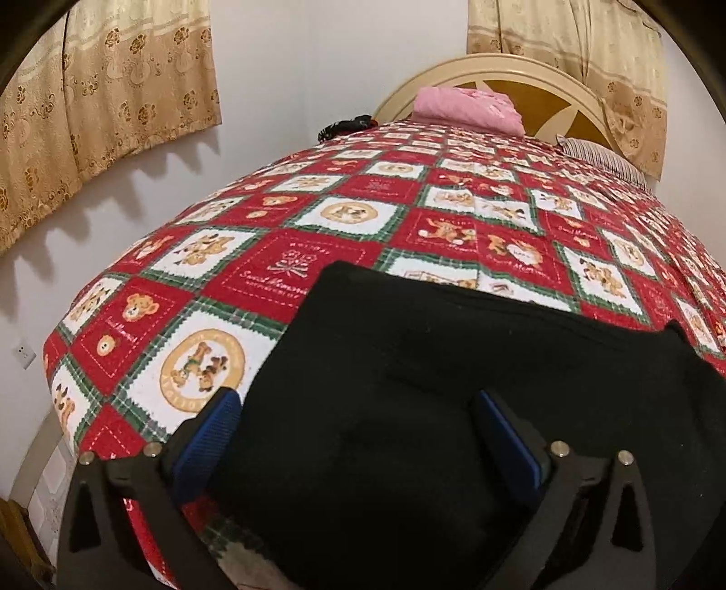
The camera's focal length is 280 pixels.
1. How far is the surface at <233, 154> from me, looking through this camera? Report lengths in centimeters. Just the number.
118.4
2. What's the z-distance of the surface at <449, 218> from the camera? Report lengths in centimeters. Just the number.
25.3
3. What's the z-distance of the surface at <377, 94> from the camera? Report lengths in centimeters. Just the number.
140.4
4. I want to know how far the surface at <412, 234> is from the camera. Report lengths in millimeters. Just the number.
226
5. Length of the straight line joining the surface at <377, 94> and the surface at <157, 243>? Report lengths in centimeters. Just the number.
179.6
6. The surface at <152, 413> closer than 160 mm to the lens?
yes
